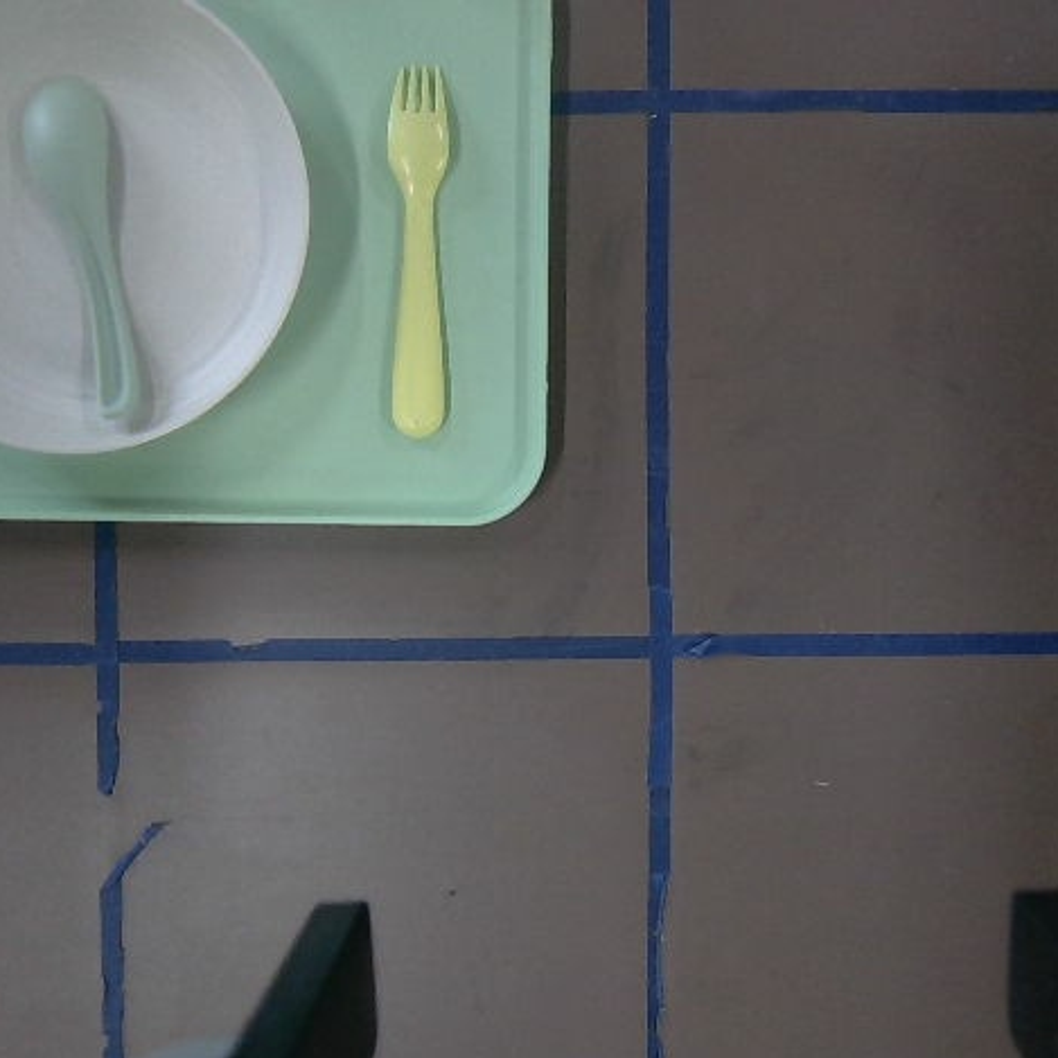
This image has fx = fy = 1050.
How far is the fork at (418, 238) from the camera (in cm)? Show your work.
Actual size ≈ 15.9 cm
Endpoints: (418, 68), (418, 438)
Apparent size = 438 - 68 = 370 px
Distance = focal length * actual size / apparent size = 1050 * 15.9 / 370 = 45.1 cm
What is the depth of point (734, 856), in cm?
47.4
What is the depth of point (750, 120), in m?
0.454
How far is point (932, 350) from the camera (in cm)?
46.2
